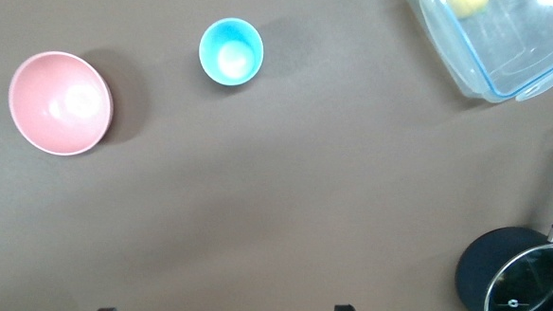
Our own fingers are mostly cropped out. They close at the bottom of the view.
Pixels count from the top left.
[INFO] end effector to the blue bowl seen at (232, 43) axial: 37 centimeters.
